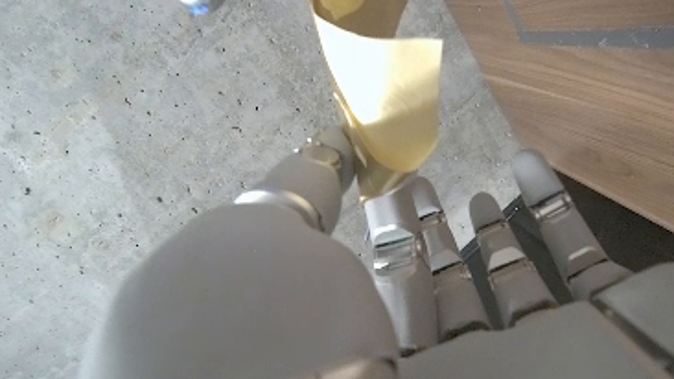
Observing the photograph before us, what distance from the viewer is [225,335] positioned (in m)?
0.053

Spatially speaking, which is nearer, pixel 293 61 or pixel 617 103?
pixel 617 103

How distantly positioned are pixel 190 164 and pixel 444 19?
0.507 m

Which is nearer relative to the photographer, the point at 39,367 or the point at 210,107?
the point at 210,107

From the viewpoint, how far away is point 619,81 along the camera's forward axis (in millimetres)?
385

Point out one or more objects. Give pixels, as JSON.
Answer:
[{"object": "envelope", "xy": [382, 94]}]

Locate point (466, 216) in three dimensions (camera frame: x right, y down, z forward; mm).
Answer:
(282, 53, 845)

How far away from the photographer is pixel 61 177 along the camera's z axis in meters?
0.775

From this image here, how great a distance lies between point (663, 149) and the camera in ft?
1.229

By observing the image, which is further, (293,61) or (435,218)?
(293,61)

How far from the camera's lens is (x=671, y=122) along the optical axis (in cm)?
34.3

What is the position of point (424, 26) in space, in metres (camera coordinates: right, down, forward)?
(0.161, -0.263, 0.739)

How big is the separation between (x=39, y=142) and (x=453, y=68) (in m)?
0.698

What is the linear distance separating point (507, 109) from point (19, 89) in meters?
0.792

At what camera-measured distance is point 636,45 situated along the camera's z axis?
333mm

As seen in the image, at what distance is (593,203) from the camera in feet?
1.977

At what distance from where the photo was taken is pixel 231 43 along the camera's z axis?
733 mm

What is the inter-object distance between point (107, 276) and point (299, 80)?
484 millimetres
